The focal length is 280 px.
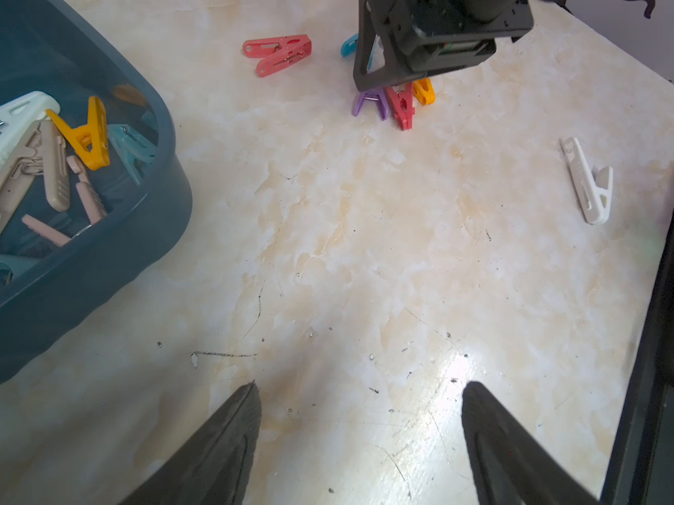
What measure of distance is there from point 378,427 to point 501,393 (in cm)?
8.4

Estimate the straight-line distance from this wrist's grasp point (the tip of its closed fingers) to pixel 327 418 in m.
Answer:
0.08

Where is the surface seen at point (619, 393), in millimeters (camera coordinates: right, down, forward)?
(199, 93, 188)

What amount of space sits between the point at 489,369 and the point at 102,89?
31.4cm

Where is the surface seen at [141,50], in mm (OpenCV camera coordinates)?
(-154, -151, 230)

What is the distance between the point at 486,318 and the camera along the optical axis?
0.19 m

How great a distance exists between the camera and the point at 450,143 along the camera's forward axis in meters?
0.24

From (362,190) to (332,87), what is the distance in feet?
0.32

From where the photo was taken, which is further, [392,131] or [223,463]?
[392,131]

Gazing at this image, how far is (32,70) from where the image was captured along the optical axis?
18.8 cm

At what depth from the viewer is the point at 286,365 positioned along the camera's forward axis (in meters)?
0.17

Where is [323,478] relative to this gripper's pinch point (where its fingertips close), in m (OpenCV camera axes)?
(-0.013, 0.065, 0.058)

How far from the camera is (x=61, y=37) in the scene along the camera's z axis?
174 millimetres

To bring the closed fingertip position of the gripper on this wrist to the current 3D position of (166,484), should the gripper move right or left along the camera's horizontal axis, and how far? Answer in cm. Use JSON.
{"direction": "left", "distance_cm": 4.1}

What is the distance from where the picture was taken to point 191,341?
0.552 ft

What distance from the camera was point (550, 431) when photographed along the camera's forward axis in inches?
6.91

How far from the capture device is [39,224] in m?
0.16

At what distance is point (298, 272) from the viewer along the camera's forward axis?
0.19 meters

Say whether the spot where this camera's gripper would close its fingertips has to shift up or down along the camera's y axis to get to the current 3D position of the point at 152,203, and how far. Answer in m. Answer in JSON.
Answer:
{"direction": "up", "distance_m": 0.068}

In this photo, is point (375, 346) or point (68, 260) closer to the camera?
point (68, 260)

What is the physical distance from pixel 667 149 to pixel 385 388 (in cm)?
38.8

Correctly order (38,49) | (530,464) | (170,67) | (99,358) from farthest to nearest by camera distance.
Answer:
(170,67), (38,49), (99,358), (530,464)

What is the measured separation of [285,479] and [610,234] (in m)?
0.30

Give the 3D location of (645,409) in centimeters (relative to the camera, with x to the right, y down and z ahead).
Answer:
(21.4, 10.2, 18.5)

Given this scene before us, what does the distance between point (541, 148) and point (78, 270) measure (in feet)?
1.12

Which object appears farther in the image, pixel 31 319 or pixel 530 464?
pixel 31 319

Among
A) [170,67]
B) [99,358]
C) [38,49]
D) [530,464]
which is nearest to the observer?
[530,464]
